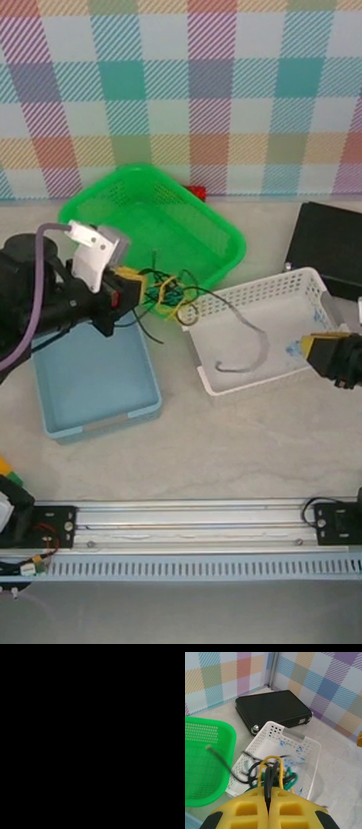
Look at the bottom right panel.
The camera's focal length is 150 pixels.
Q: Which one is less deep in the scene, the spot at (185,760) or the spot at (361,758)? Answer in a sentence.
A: From the camera's viewpoint, the closer of the spot at (185,760) and the spot at (361,758) is the spot at (185,760).
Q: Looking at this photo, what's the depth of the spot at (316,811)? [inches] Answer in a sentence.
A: Relative to the camera, the spot at (316,811) sits at a depth of 2.5 in.
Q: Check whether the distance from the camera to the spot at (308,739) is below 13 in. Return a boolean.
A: False
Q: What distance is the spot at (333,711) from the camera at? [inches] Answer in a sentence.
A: The estimated depth of the spot at (333,711) from the camera is 30.0 in.
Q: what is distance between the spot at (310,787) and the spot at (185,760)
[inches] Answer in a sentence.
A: The straight-line distance between the spot at (310,787) and the spot at (185,760) is 15.3 in.
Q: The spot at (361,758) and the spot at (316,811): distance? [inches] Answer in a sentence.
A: The straight-line distance between the spot at (361,758) and the spot at (316,811) is 26.1 in.
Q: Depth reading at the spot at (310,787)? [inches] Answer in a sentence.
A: The spot at (310,787) sits 15.4 in from the camera.
